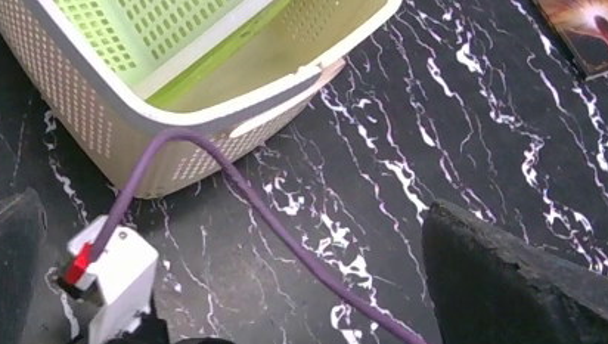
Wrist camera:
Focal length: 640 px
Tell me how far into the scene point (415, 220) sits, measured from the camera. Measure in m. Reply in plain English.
Looking through the camera, point (415, 220) is about 0.668 meters away.
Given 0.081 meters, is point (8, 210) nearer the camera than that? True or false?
false
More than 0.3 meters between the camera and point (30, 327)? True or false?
true
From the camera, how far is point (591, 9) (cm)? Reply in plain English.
Point (591, 9) appears at a camera distance of 86.8 centimeters.
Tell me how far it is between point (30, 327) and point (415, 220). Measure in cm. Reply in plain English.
The distance from point (30, 327) to point (415, 220) is 37.8 centimeters.
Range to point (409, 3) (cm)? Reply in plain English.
From where the picture was taken, point (409, 3) is about 78.2 centimeters away.
